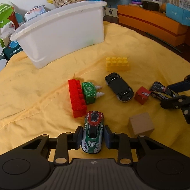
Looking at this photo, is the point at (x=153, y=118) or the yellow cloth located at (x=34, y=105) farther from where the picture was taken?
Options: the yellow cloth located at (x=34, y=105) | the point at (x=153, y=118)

the yellow cloth located at (x=34, y=105)

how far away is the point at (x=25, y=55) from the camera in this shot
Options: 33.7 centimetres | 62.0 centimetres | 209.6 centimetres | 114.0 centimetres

33.7 centimetres

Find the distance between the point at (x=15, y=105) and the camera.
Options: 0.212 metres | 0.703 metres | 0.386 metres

0.212 metres

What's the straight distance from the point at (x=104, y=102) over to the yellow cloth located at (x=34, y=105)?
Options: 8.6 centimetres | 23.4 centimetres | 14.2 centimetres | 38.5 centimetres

14.2 centimetres

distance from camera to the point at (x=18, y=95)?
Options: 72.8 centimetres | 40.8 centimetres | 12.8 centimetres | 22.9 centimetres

22.9 centimetres

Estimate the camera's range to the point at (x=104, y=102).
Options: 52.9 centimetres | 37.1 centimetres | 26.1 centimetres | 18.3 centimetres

18.3 centimetres

